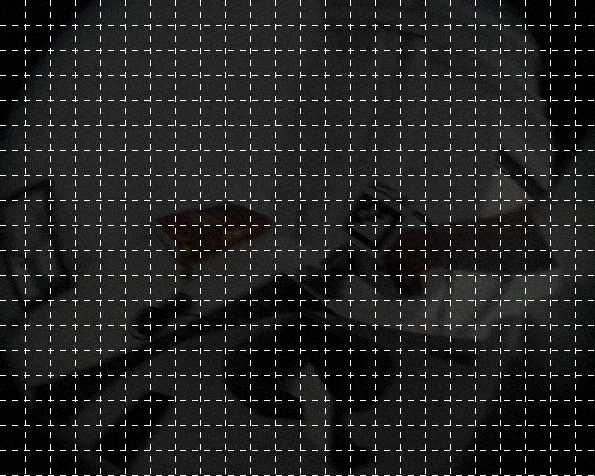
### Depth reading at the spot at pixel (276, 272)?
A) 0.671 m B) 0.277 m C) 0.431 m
B) 0.277 m

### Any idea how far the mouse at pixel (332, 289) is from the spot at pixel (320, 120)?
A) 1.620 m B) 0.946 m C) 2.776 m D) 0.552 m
B) 0.946 m

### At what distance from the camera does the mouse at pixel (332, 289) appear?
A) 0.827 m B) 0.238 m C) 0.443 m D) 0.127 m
B) 0.238 m

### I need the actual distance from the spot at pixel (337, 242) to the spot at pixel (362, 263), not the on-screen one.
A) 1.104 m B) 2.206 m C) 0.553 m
C) 0.553 m

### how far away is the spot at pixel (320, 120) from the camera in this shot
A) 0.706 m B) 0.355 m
A) 0.706 m

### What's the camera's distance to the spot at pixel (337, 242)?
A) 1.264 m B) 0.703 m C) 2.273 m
B) 0.703 m

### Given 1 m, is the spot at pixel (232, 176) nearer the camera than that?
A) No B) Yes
B) Yes

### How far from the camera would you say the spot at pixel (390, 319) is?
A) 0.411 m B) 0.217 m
B) 0.217 m

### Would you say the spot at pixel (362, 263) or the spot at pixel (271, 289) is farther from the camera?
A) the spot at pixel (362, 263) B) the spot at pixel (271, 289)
B) the spot at pixel (271, 289)

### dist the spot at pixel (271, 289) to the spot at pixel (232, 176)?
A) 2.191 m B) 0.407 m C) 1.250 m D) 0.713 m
B) 0.407 m

